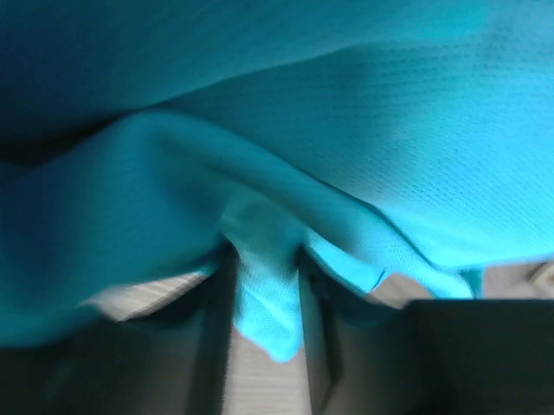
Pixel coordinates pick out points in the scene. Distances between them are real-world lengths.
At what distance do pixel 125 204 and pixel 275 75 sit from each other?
0.056m

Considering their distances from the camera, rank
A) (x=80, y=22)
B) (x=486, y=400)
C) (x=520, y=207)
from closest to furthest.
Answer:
(x=486, y=400), (x=80, y=22), (x=520, y=207)

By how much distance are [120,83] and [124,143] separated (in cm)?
1.6

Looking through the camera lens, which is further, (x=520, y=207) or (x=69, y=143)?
(x=520, y=207)

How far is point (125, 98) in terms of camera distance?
90 mm

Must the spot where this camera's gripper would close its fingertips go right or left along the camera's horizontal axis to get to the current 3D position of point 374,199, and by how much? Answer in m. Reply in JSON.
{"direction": "right", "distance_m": 0.037}

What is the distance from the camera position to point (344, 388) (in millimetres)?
63

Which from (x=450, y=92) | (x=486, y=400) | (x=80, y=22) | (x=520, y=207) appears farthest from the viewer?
(x=520, y=207)

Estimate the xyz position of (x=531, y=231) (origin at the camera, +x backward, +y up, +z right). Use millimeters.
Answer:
(-122, -8, 92)

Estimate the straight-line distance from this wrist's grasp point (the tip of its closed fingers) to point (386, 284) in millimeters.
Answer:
130

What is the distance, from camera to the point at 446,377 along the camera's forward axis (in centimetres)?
3.0

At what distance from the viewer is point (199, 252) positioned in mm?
118

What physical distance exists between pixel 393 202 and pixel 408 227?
0.049ft

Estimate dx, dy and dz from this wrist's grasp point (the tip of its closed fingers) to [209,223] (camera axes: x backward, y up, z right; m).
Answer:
(0.032, 0.013, -0.020)

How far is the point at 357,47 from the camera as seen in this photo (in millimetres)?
88

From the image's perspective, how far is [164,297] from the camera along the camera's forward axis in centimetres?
15.6

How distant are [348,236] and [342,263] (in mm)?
25

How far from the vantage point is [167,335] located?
0.044 m

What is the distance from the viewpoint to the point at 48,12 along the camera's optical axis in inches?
2.83

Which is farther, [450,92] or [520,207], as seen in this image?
[520,207]

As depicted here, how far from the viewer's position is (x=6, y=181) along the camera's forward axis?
0.285ft

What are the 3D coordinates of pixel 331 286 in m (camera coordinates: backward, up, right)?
(-0.098, -0.022, 0.016)

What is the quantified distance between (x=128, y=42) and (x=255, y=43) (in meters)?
0.031

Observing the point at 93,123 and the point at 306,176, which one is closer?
the point at 93,123

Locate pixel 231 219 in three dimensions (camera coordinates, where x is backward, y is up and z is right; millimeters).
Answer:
(-121, -3, -16)

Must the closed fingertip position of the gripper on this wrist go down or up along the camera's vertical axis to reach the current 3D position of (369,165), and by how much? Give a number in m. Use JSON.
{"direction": "up", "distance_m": 0.032}

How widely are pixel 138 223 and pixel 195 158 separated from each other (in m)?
0.026
